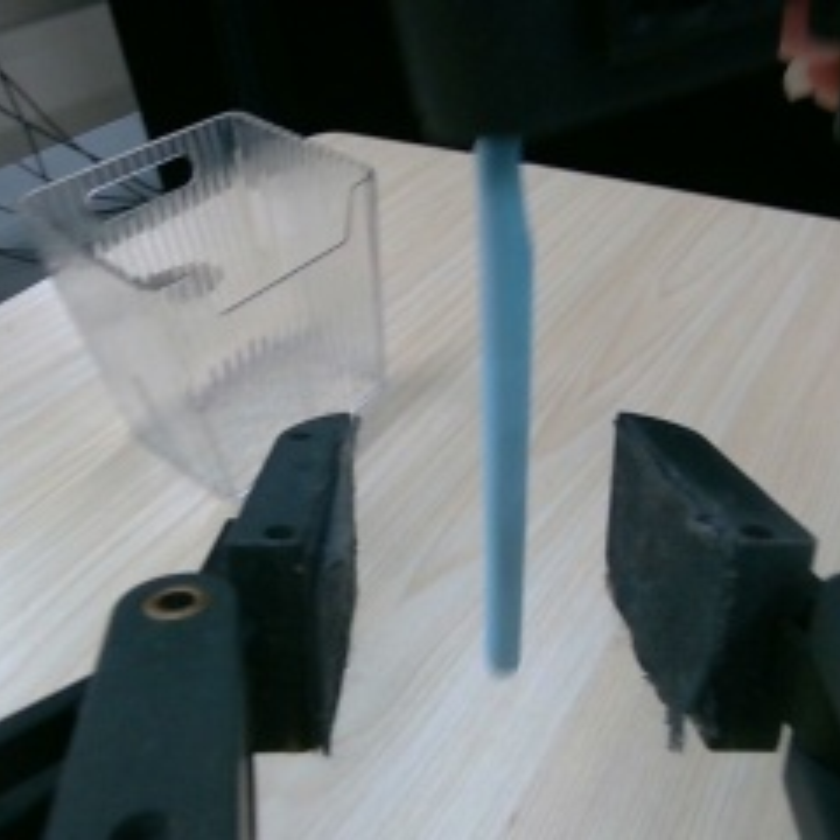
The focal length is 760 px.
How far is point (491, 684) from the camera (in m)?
0.243
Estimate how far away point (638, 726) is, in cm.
22.9
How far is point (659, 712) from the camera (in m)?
0.232
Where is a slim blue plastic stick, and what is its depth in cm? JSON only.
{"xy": [498, 211], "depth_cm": 9.6}
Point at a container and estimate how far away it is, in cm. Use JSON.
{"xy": [208, 236], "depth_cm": 34.8}
